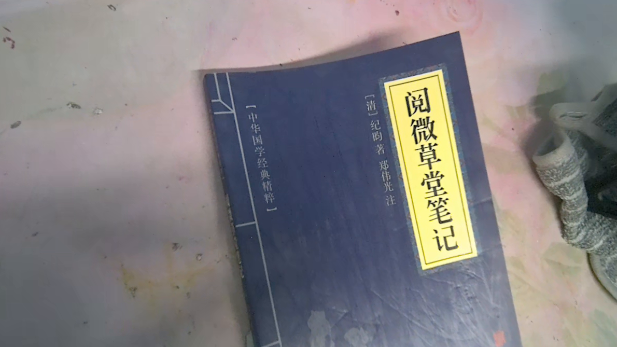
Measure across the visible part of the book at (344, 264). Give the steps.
Real size: about 13.0 cm
Edges: (243, 284), (499, 234)
Apparent size = sqrt((499 - 243)^2 + (284 - 234)^2) = 261 px
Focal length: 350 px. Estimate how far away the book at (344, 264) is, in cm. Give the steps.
Depth = focal length * real size / apparent size = 350 * 13.0 / 261 = 17.4 cm
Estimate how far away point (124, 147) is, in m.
0.149
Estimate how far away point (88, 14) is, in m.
0.154
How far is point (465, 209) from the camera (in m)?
0.179
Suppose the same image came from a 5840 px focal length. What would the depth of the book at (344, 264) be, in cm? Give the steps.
Depth = focal length * real size / apparent size = 5840 * 13.0 / 261 = 290.9 cm
